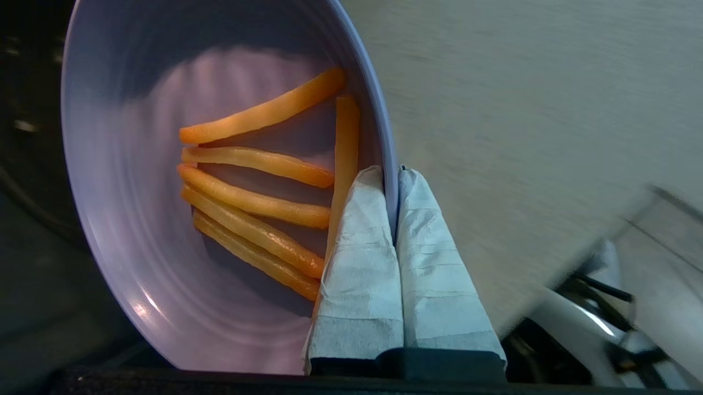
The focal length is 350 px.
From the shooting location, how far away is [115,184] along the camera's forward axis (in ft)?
0.649

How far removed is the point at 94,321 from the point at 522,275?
317 mm

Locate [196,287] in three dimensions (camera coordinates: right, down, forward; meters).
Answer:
(-0.088, 0.050, 0.199)

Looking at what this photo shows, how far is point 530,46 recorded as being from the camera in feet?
0.731

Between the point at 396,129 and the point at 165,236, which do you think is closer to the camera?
the point at 165,236

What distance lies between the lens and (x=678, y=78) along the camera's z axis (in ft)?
0.662

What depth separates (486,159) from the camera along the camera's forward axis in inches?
9.74

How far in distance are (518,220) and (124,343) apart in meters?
0.303

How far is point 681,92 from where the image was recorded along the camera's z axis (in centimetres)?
20.2

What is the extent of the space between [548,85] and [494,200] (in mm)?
82

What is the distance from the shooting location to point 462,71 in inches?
9.71

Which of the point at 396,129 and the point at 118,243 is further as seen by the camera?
the point at 396,129

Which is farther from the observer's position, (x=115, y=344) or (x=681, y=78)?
(x=115, y=344)

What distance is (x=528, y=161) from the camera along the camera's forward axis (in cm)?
23.6

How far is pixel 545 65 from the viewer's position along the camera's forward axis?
222 millimetres

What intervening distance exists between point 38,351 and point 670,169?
0.419 metres

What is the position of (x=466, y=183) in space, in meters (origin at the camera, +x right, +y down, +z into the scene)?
(0.082, -0.011, 0.255)

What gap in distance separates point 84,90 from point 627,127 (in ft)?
1.012

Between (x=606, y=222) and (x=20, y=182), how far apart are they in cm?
47.3

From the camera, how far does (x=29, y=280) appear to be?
0.893 ft

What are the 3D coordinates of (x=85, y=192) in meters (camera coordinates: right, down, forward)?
(-0.145, -0.003, 0.191)
